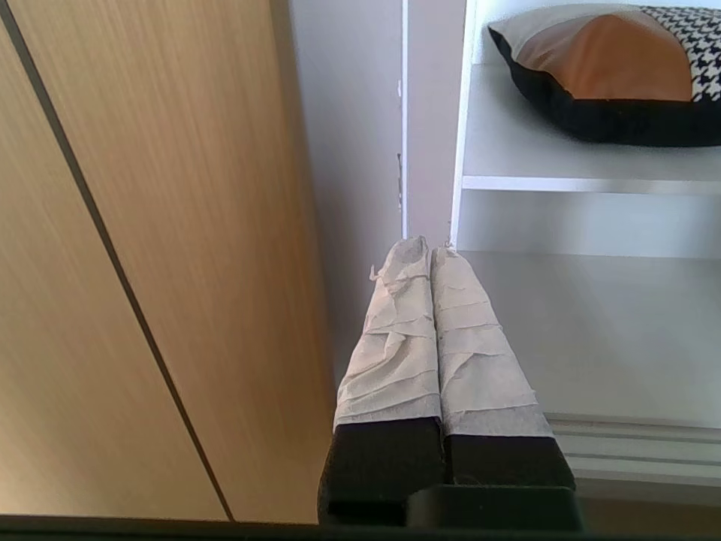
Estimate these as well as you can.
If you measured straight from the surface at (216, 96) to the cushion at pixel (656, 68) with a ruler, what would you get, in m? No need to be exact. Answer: Approximately 0.53 meters
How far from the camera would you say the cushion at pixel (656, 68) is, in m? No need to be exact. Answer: Approximately 0.58 meters
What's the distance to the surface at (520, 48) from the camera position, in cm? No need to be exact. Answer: Approximately 72 centimeters
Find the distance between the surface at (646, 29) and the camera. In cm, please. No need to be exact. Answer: Approximately 60 centimeters
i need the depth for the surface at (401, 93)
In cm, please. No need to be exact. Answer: Approximately 43 centimeters
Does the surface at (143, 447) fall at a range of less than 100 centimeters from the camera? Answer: Yes
